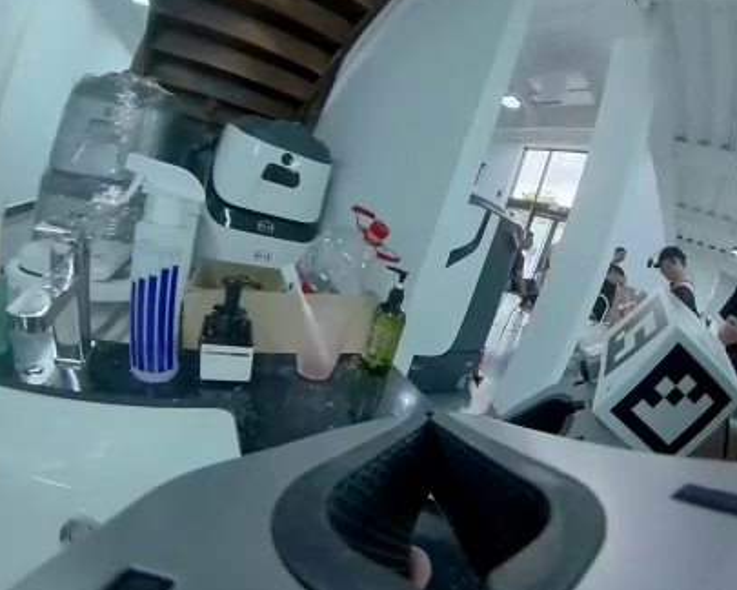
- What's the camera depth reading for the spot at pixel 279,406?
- Close to 34.8 cm.
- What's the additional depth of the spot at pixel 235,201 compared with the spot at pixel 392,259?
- The spot at pixel 235,201 is farther by 29.3 cm.
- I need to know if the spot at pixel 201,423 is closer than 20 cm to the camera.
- No
